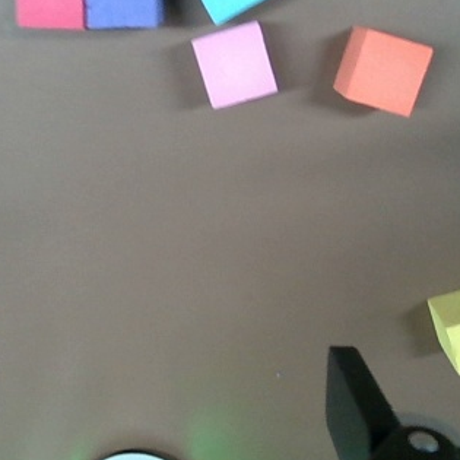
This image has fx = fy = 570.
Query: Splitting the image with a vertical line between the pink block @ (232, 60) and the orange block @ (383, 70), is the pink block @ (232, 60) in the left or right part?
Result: left
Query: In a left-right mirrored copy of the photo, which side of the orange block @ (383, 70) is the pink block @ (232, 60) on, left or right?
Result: right
